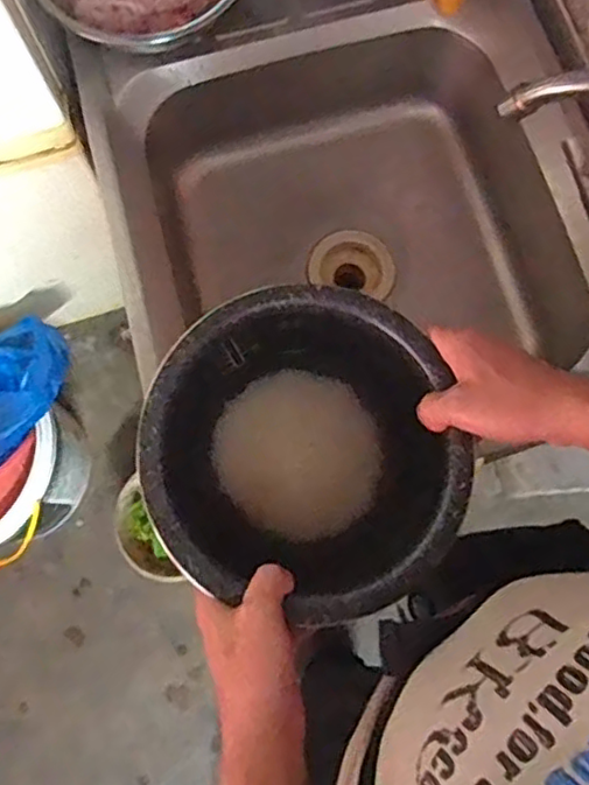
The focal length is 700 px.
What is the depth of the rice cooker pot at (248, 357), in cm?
54.6
